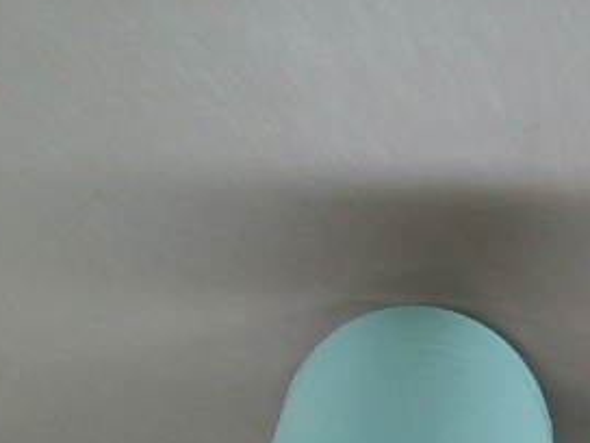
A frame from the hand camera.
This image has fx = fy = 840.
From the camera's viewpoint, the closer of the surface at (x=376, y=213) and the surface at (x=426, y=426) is the surface at (x=426, y=426).
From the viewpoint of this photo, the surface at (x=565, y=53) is 20.7 centimetres away.
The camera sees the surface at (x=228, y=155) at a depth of 22.4 centimetres.
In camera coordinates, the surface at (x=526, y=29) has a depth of 20.8 centimetres.
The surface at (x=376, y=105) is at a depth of 21.6 centimetres.
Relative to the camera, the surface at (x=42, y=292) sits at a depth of 23.6 centimetres.
